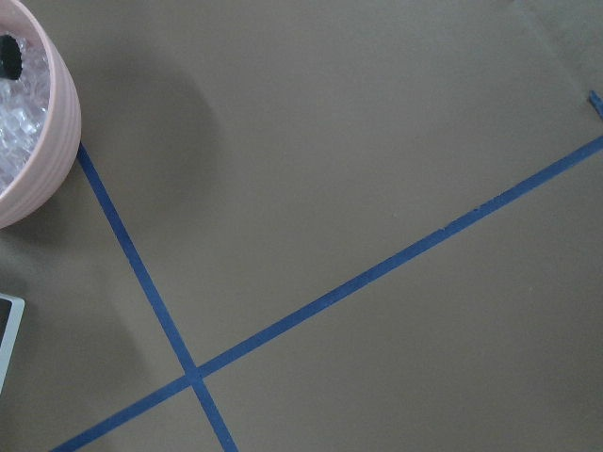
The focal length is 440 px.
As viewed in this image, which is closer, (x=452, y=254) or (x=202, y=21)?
(x=452, y=254)

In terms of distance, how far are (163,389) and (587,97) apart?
0.421 meters

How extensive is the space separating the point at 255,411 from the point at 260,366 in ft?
0.112

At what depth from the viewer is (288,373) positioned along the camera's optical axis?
350mm

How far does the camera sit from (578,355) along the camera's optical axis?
340mm

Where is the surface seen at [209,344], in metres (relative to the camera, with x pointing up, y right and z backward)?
(-0.093, -0.074, -0.352)

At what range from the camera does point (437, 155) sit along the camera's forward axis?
0.361 metres

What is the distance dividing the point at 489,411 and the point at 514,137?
0.718ft

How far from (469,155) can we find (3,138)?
37.6cm

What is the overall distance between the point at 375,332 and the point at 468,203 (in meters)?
0.129

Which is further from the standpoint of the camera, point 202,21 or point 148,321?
point 202,21

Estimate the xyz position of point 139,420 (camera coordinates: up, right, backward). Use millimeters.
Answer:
(-154, -130, -350)

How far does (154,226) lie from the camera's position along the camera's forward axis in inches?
14.32

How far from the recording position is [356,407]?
0.344 m

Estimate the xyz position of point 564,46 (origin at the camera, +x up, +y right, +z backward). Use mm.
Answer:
(153, 221, -367)

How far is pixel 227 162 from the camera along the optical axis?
36.7 cm

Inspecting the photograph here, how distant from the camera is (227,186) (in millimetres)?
365

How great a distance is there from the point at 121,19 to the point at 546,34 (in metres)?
0.368

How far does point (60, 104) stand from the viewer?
30.4 cm

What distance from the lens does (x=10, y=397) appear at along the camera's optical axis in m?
0.354

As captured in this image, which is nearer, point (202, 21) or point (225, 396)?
point (225, 396)
